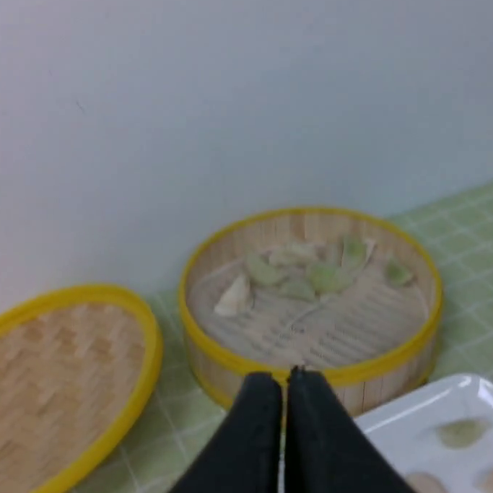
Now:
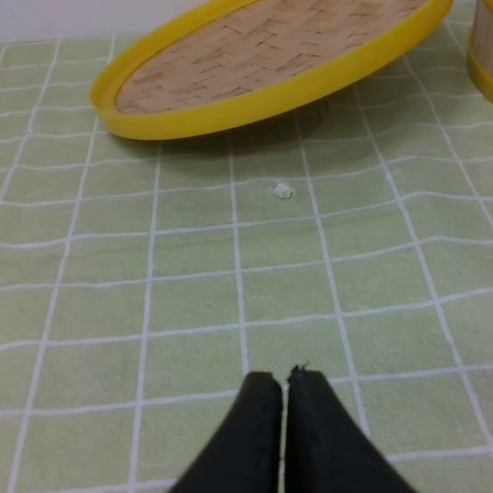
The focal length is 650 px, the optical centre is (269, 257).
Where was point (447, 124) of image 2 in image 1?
[180, 430]
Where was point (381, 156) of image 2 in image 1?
[136, 482]
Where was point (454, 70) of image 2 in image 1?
[178, 367]
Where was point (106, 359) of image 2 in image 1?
out of view
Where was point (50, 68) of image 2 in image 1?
out of view
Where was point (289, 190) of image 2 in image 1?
out of view
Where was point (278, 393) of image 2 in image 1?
on the gripper
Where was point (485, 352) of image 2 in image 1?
out of view
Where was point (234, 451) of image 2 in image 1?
on the gripper
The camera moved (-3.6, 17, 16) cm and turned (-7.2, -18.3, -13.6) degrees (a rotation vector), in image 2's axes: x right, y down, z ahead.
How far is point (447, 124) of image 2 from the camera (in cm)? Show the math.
Match in image 1: (180, 430)
Lens distortion: small
With the camera's turn undone = (180, 430) rotated by (7.2, 18.3, 13.6) degrees = (359, 344)
Parallax in y = 344 − 124 = 220 px
Pixels from centre = 344 − 257 = 87 px
Depth = (focal length × move down − pixels from centre × move ahead) ÷ parallax = (650 × 17 − 87 × 16) ÷ 220 = (11050 − 1392) ÷ 220 = 9658 ÷ 220 = 43.9 cm
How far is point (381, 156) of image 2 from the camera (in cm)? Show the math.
Match in image 1: (136, 482)
Lens distortion: small
With the camera's turn undone = (136, 482) rotated by (7.2, 18.3, 13.6) degrees = (308, 379)
Parallax in y = 379 − 156 = 223 px
Pixels from centre = 379 − 257 = 122 px
Depth = (focal length × move down − pixels from centre × move ahead) ÷ parallax = (650 × 17 − 122 × 16) ÷ 223 = (11050 − 1952) ÷ 223 = 9098 ÷ 223 = 40.8 cm
